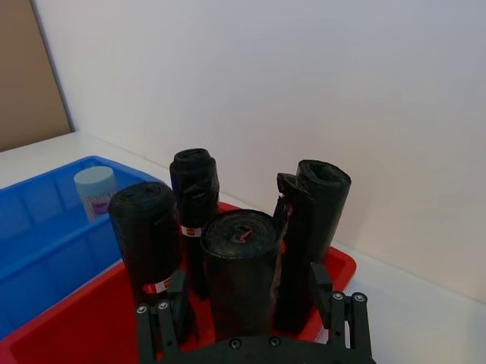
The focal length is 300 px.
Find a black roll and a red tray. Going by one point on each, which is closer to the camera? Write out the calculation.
Black roll: at (240, 242), depth ≈ 16.3 cm
Red tray: at (88, 327), depth ≈ 25.8 cm
Comparison: 16.3 < 25.8
Answer: black roll
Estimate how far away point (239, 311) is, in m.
0.172
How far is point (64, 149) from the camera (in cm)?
68.9
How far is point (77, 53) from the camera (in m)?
0.626
